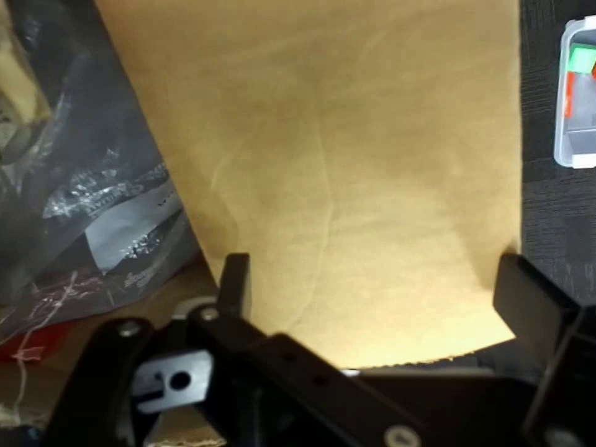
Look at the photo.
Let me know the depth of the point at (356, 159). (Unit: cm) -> 15.2 cm
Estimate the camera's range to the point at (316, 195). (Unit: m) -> 0.159 m
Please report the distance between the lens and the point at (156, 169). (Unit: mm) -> 258 mm
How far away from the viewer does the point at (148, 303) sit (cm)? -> 31.0 cm
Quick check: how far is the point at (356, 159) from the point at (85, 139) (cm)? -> 14.8 cm
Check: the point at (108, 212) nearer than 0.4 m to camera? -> yes
